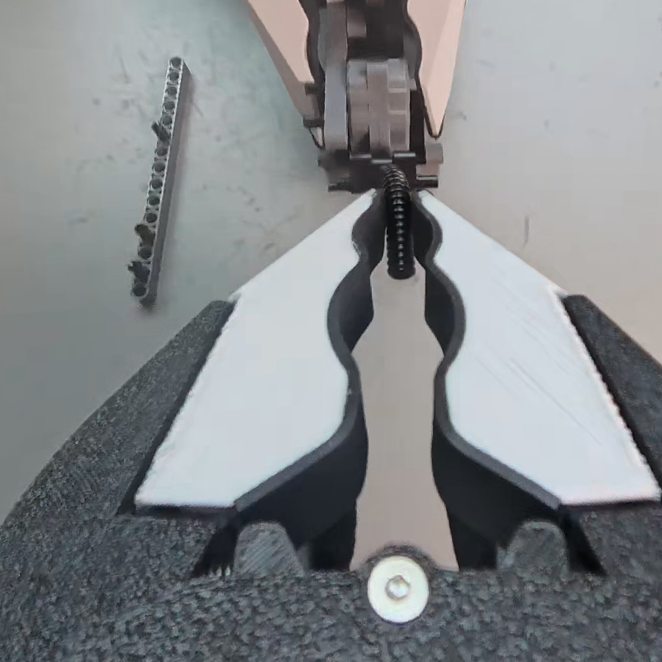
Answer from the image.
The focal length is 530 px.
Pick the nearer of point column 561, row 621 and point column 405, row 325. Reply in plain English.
Point column 561, row 621, I think.
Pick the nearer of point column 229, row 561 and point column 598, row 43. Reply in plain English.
Point column 229, row 561, I think.
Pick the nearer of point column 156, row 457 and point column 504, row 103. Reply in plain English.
Point column 156, row 457, I think.
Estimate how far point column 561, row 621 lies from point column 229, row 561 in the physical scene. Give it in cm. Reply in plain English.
It's about 3.7 cm.
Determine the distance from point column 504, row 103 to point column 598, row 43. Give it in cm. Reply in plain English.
6.2 cm
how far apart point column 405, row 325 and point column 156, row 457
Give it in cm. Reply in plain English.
~15.7 cm
